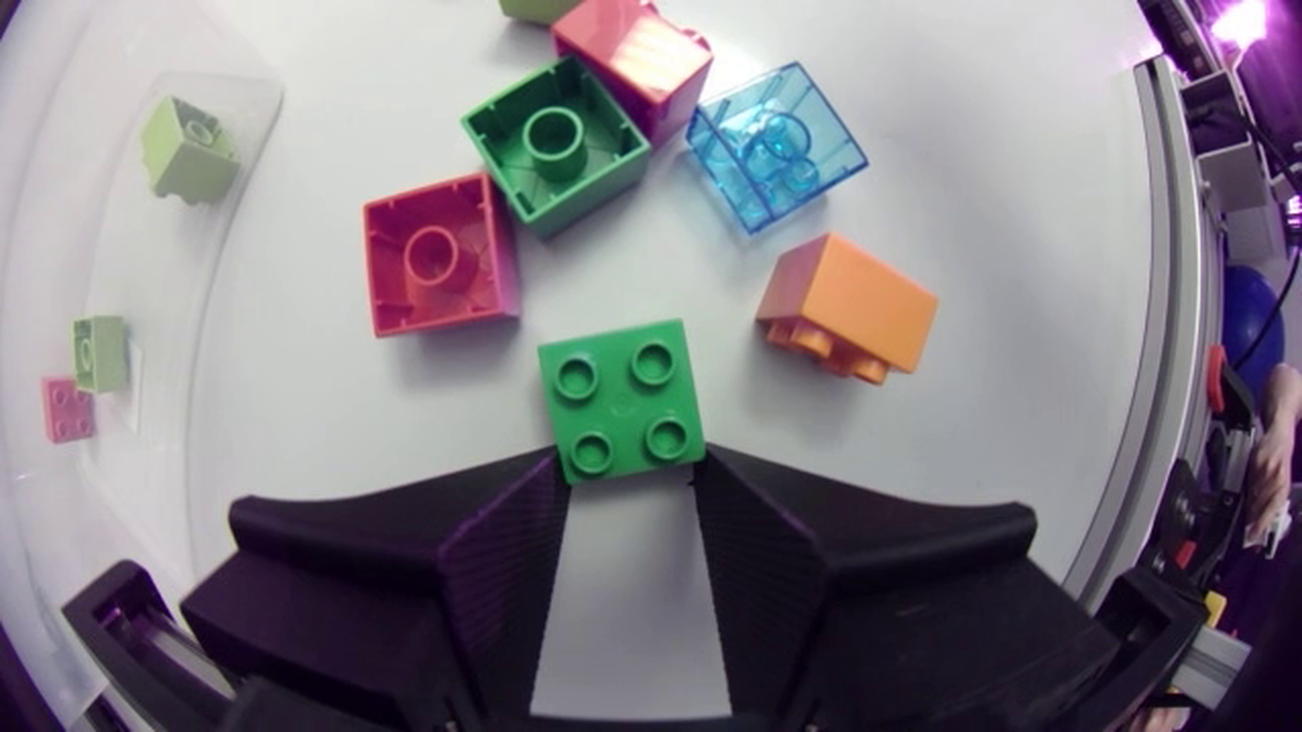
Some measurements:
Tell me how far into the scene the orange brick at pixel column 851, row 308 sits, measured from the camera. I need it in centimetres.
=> Approx. 8.7 centimetres.
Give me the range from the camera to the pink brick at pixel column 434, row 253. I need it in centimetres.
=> Approx. 9.9 centimetres.
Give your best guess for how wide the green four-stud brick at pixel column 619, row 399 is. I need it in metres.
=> Approx. 0.032 metres.
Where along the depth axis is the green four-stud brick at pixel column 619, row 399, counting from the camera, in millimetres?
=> Approx. 98 millimetres.
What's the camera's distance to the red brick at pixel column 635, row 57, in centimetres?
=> Approx. 8.6 centimetres.
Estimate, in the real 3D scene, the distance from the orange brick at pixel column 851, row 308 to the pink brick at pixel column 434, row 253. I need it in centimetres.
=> Approx. 9.2 centimetres.
